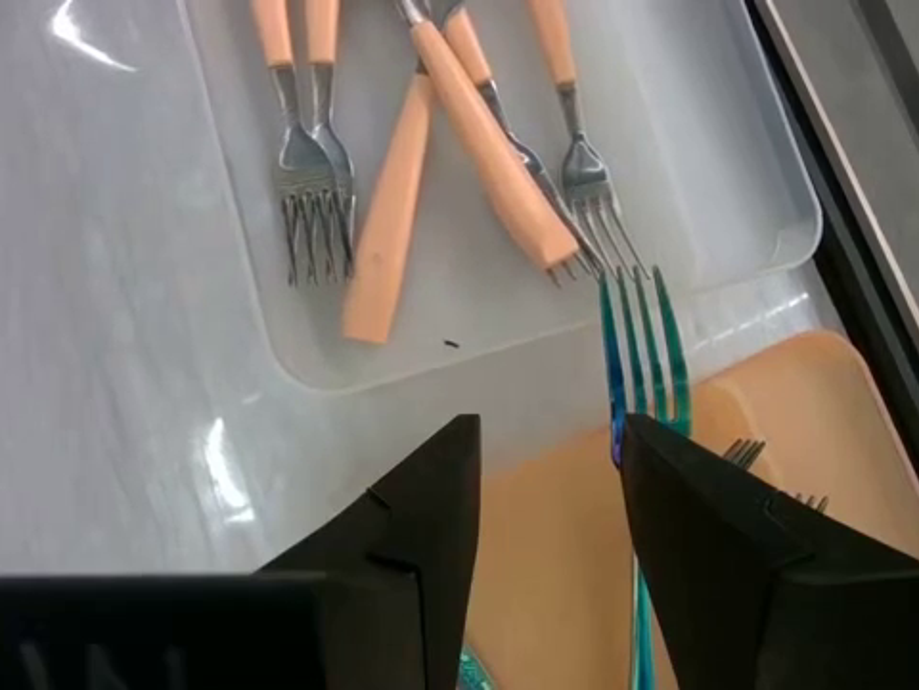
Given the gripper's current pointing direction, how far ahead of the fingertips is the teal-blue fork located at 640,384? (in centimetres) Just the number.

7.9

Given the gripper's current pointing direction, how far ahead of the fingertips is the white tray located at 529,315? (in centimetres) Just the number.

15.0

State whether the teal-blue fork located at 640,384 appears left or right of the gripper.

right

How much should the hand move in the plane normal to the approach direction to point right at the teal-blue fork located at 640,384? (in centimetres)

right 3.0 and down 2.3

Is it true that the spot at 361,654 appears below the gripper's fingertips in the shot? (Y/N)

Y

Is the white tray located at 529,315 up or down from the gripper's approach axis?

down

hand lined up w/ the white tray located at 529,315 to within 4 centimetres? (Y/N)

Y

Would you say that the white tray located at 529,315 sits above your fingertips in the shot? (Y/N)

Y

